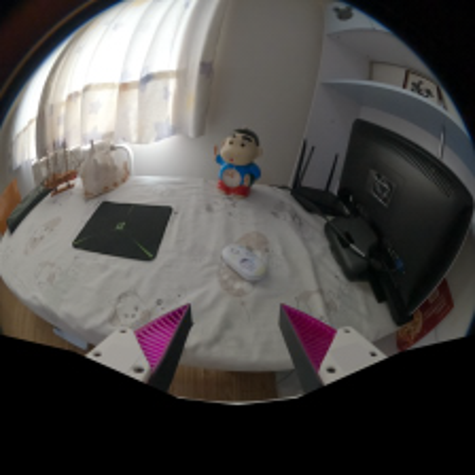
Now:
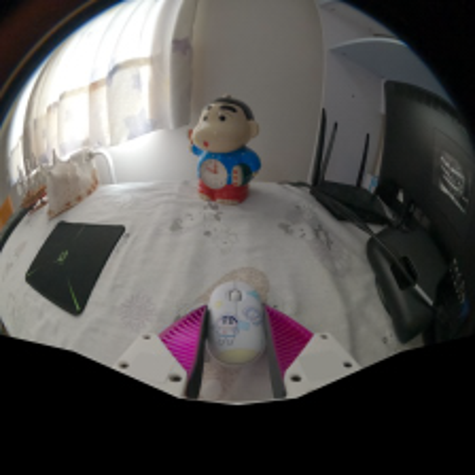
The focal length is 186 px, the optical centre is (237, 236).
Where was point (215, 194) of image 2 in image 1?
[230, 190]
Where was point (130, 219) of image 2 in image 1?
[173, 202]
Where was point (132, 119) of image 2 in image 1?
[160, 125]
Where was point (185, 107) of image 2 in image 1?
[203, 121]
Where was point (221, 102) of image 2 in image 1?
[242, 133]
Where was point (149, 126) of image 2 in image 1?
[170, 131]
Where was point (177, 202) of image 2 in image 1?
[204, 194]
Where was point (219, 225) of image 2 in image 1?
[236, 210]
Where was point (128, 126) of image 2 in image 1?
[156, 129]
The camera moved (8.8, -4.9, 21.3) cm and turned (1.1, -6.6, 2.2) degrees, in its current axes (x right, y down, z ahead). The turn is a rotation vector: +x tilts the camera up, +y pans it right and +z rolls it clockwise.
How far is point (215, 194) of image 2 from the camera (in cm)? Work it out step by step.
In image 1: (230, 190)
Lens distortion: small
Without the rotation = (230, 190) rotated by (-1.1, 6.6, -2.2) degrees = (250, 194)
Disparity in x = 250 - 215 = 35 px
Pixels from centre = 250 - 237 = 13 px
Depth = (focal length * move right - pixels from centre * move ahead) / disparity = (186 * 8.8 - 13 * 21.3) / 35 = (1636.8 - 276.9) / 35 = 1359.9 / 35 = 38.9 cm
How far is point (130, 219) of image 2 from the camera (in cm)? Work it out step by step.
In image 1: (173, 202)
Lens distortion: too large to triangulate
Depth by eye ≈ 33.5 cm
